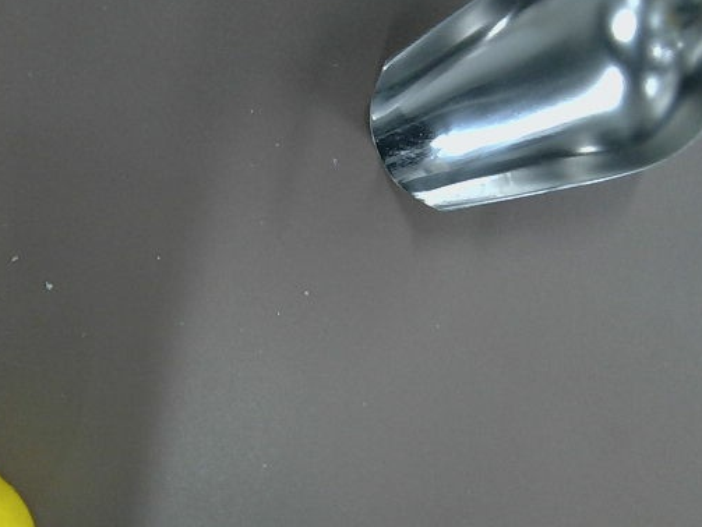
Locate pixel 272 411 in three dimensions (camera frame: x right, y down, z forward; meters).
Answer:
(-0.037, 0.071, 0.307)

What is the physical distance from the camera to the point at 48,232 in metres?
0.29

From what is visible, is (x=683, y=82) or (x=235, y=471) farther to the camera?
(x=235, y=471)

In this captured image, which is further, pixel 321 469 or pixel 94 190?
pixel 321 469

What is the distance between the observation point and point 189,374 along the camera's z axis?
30.1 centimetres

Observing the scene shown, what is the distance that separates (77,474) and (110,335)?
70mm

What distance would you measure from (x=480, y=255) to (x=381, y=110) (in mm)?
83

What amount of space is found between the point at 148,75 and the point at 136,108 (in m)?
0.01

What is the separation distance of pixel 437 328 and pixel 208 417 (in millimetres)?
117

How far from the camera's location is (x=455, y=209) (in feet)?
1.00

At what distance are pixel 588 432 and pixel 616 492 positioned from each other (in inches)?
1.38

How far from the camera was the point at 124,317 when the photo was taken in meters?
0.30

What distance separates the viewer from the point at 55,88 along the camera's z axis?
28.1 centimetres

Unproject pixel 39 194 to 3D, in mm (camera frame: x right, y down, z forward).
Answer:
(-141, -31, 285)

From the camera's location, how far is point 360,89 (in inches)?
11.60

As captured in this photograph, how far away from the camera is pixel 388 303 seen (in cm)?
30.7

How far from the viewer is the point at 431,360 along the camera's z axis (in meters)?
0.31

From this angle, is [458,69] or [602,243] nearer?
[458,69]

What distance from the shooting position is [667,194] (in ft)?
1.03

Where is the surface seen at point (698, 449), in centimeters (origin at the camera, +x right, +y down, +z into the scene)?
(17.3, 9.3, 33.1)

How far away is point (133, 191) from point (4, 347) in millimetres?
94
